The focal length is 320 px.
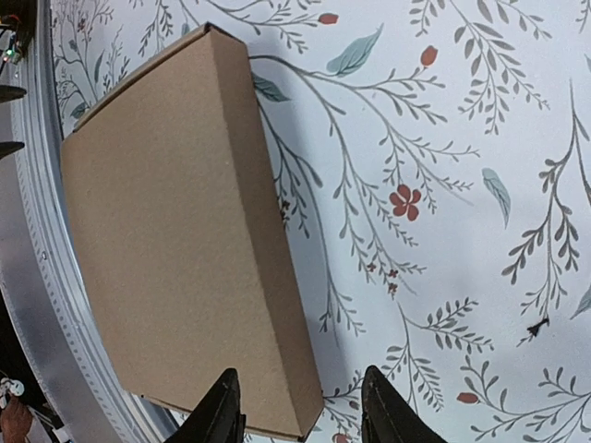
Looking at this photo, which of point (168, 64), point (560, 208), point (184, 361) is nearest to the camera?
point (560, 208)

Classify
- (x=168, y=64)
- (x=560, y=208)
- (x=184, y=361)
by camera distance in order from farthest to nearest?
(x=184, y=361) > (x=168, y=64) > (x=560, y=208)

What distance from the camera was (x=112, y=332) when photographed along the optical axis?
0.18 m

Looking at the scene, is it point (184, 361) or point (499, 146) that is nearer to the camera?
point (499, 146)

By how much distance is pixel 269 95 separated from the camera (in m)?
0.14

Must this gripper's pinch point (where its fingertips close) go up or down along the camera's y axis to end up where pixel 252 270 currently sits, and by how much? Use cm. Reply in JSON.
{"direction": "up", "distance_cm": 3.3}

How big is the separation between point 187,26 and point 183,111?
0.08 m

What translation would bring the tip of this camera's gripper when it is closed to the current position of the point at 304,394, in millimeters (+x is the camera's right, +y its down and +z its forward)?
(2, 32, 44)

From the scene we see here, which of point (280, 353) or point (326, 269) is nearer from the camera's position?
point (280, 353)

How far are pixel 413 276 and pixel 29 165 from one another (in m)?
0.42

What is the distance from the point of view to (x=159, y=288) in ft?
0.49

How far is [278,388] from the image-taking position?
12.7cm

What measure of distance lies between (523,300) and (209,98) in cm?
15.7

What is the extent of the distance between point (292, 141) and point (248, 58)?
0.05 metres

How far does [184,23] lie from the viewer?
0.523 ft

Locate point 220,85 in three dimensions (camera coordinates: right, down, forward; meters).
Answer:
(-0.031, -0.055, 0.118)

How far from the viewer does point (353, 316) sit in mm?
142

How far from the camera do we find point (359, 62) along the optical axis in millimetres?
123

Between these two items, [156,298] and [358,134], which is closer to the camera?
[358,134]

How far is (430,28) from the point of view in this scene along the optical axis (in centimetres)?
10.7

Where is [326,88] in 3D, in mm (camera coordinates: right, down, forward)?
(13, -58, 131)

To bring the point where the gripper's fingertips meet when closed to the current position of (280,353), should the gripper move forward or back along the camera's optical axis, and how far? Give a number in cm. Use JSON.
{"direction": "forward", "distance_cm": 3.1}

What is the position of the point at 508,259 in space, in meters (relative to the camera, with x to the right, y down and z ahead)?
(0.086, 0.016, 0.109)

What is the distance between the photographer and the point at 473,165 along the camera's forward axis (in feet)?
0.36

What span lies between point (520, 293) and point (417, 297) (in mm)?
46

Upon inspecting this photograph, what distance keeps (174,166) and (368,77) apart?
0.304 feet

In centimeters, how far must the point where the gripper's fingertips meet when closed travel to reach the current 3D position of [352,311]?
5.5
